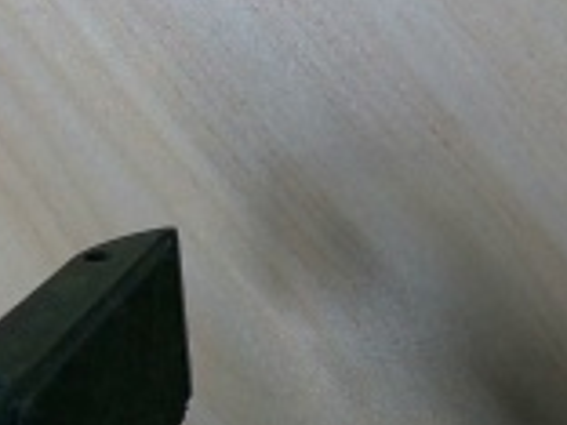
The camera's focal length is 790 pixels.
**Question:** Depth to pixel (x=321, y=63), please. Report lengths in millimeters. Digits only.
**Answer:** 109

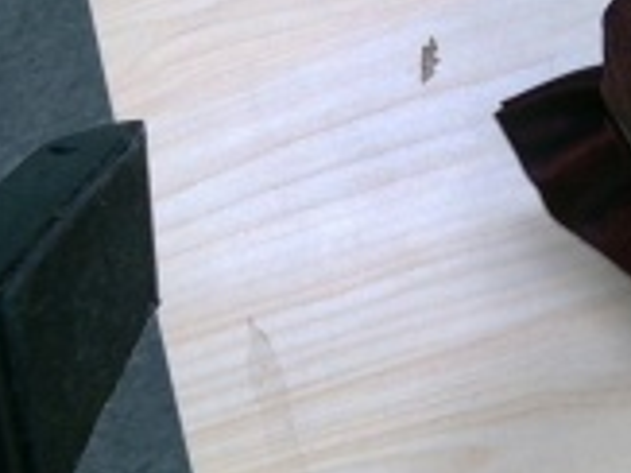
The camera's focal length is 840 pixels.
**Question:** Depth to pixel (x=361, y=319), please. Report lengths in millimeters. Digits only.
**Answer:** 263

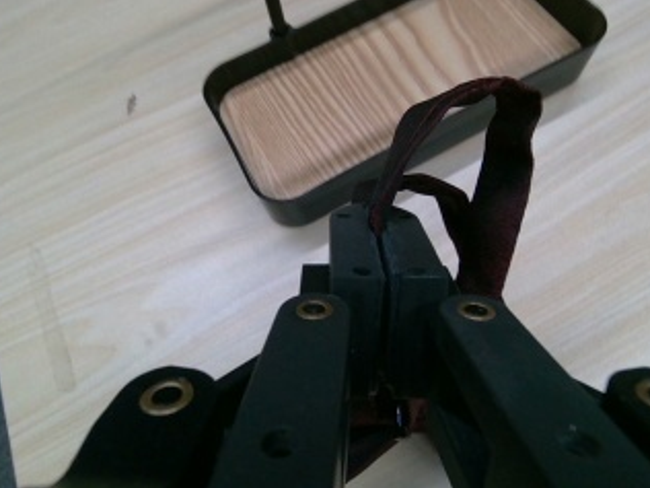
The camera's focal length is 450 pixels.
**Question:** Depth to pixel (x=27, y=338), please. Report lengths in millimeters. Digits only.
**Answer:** 233

